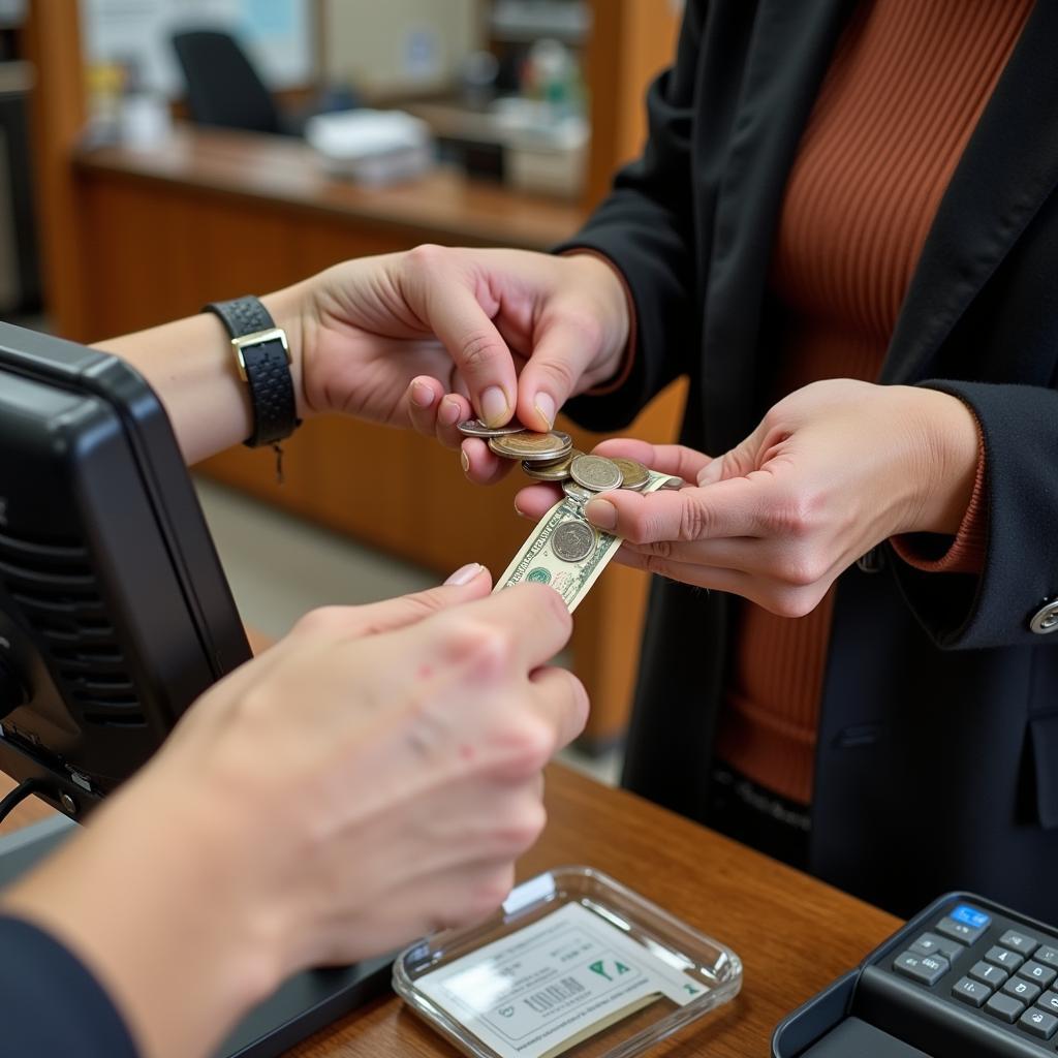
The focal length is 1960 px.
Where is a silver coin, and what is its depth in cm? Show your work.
Location: (488, 431)
Edge pixels: (458, 429), (524, 429)
Span in the image = 524 − 458 = 66 px
Actual span ≈ 2.4 cm
Distance from the camera = focal length × actual span / span in the image = 1960 × 2.4 / 66 = 71.3 cm
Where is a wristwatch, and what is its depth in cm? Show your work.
Location: (261, 367)
Edge pixels: (240, 298), (282, 439)
Span in the image = √((282 − 240)² + (439 − 298)²) = 147 px
Actual span ≈ 5.8 cm
Distance from the camera = focal length × actual span / span in the image = 1960 × 5.8 / 147 = 77.3 cm
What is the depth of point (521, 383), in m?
0.740
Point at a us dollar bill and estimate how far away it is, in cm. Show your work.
Location: (567, 552)
Edge pixels: (493, 591), (668, 477)
Span in the image = √((668 − 493)² + (591 − 477)²) = 209 px
Actual span ≈ 7.4 cm
Distance from the camera = focal length × actual span / span in the image = 1960 × 7.4 / 209 = 69.4 cm
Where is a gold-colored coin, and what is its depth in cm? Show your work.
Location: (532, 445)
Edge pixels: (489, 446), (572, 445)
Span in the image = √((572 − 489)² + (446 − 445)²) = 83 px
Actual span ≈ 3.1 cm
Distance from the camera = focal length × actual span / span in the image = 1960 × 3.1 / 83 = 73.2 cm
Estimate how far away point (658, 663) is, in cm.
86.6
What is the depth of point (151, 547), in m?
0.558
